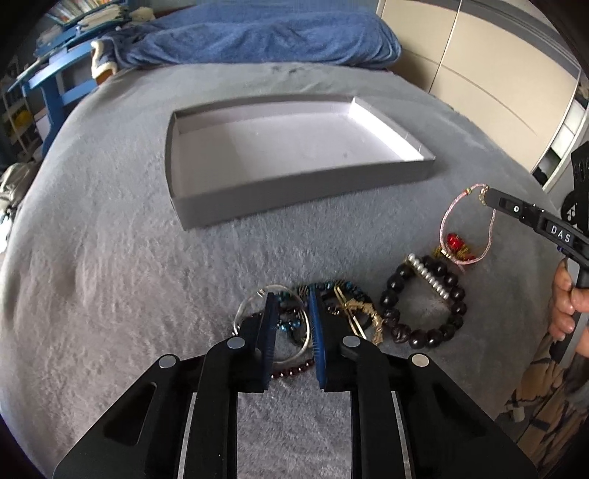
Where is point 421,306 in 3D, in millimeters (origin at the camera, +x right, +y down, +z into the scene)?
(99, 49, 153)

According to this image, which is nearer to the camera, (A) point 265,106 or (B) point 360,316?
(B) point 360,316

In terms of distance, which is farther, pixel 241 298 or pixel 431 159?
pixel 431 159

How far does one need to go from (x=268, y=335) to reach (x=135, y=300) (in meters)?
0.11

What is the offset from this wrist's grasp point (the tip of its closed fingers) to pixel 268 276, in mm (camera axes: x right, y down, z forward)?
(-18, -12, 25)

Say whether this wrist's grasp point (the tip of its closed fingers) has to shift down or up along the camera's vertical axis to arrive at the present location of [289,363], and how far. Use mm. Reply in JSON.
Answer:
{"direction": "down", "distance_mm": 37}

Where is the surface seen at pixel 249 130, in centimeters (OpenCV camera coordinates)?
(-6.0, -14.8, 26.6)

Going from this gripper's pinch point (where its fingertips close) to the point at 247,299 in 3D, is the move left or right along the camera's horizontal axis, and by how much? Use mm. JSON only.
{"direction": "left", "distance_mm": 31}

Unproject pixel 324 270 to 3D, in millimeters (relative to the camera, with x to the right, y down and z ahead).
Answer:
(22, 20, 163)

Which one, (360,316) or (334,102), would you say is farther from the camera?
(334,102)

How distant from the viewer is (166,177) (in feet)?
0.48

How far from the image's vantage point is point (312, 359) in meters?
0.12

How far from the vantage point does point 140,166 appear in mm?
209

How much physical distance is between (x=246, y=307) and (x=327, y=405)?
0.08m

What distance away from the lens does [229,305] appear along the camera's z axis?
0.14 metres

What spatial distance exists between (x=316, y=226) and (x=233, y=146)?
14.4 cm

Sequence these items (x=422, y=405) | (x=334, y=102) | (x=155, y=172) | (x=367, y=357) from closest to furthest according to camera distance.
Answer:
1. (x=422, y=405)
2. (x=367, y=357)
3. (x=155, y=172)
4. (x=334, y=102)

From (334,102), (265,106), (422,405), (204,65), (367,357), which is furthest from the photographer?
(204,65)

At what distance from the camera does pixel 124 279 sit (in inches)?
5.33

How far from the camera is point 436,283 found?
0.516 ft

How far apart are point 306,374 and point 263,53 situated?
100.1cm

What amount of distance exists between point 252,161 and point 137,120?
0.883ft

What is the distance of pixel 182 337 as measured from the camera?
121 millimetres

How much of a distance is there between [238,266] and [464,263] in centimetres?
20.8

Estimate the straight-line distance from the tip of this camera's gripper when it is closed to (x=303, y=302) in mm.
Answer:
17

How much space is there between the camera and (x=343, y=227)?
0.19 metres

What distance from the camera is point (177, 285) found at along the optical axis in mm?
142
